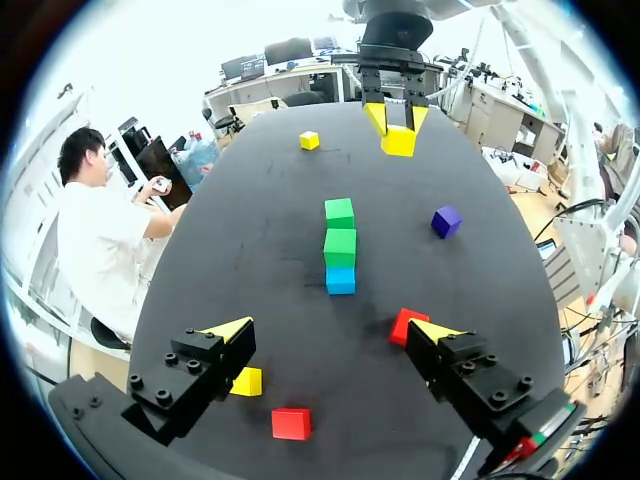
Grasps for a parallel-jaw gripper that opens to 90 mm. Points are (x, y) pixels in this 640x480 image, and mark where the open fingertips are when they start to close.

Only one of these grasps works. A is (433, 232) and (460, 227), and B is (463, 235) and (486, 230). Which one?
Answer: A

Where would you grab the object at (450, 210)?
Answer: [[428, 211], [460, 242]]

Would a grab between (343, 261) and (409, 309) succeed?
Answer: No

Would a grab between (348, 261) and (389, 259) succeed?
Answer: No

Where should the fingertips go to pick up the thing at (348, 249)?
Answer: [[317, 263], [364, 266]]

